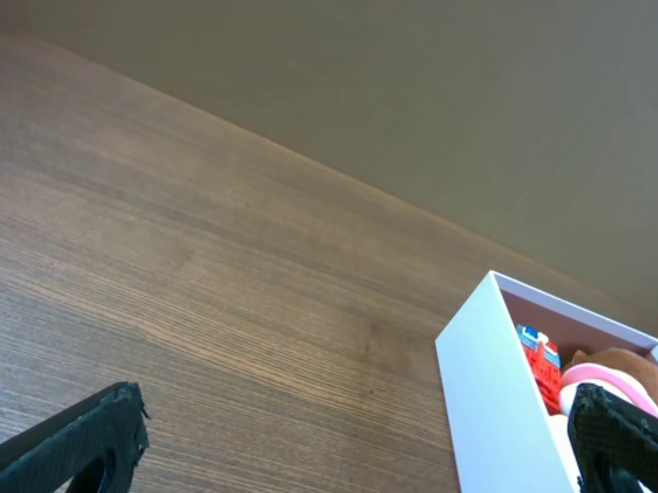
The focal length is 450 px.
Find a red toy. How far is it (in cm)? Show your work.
Location: (542, 351)
Edges: (532, 327), (559, 398)
Size in pixels = √((559 - 532)² + (398 - 327)²) = 76 px
Physical size ≈ 5.8 cm
Depth = focal length × physical size / size in pixels = 450 × 5.8 / 76 = 34.3 cm
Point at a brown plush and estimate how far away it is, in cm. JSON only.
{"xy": [629, 362], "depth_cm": 36.5}
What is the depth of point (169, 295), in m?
0.32
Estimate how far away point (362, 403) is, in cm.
32.1
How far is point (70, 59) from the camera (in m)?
0.54
